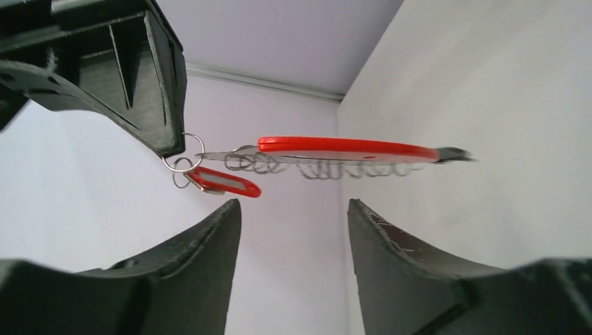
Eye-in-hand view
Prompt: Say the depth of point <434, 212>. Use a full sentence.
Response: From where the picture was taken, point <434, 212> is about 49.4 centimetres away.

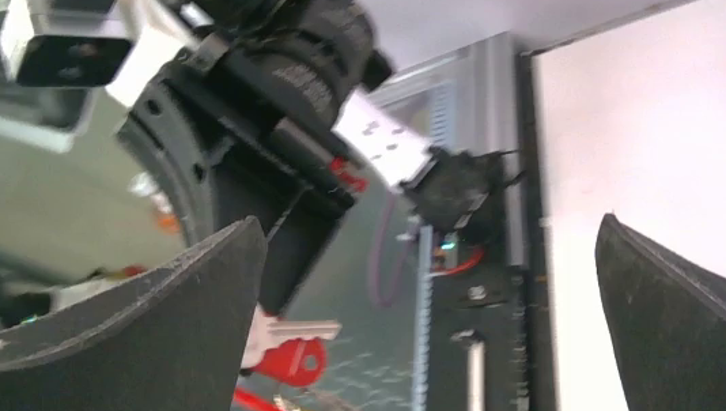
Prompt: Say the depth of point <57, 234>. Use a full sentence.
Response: From where the picture was taken, point <57, 234> is about 217.9 centimetres away.

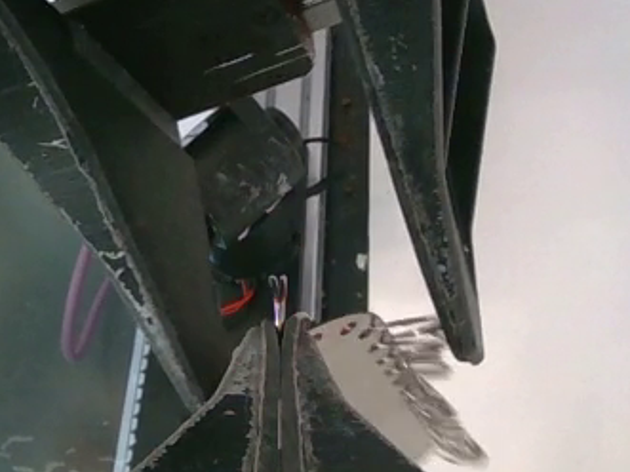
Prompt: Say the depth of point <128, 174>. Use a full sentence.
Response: From where the picture was taken, point <128, 174> is about 16.5 centimetres away.

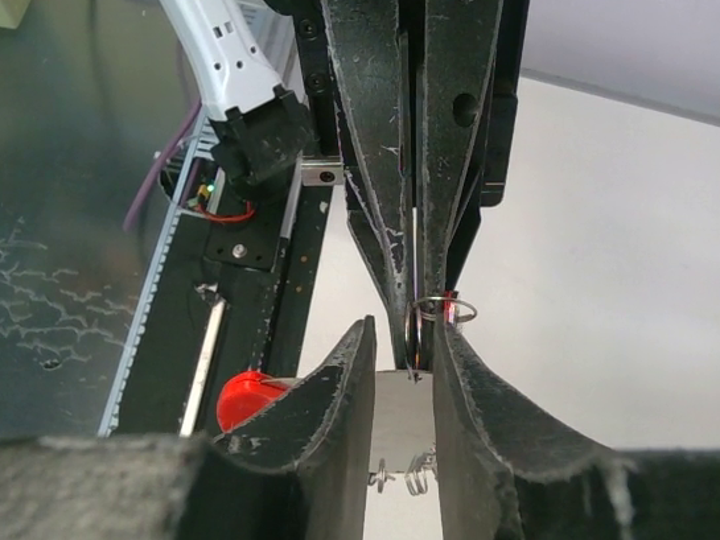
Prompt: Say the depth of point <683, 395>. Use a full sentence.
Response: From where the picture was taken, point <683, 395> is about 61.9 centimetres away.

